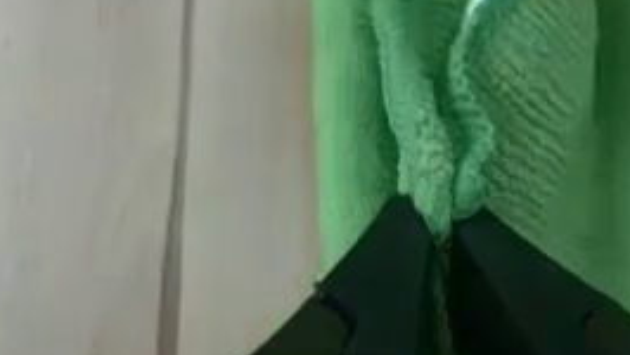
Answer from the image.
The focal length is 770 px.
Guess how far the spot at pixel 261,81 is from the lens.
roughly 16.0 centimetres
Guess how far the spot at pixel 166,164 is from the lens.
roughly 15.6 centimetres
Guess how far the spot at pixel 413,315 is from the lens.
roughly 7.2 centimetres
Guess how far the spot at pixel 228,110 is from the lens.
roughly 15.9 centimetres
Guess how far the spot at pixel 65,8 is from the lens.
roughly 16.6 centimetres
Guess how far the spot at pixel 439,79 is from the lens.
roughly 9.8 centimetres
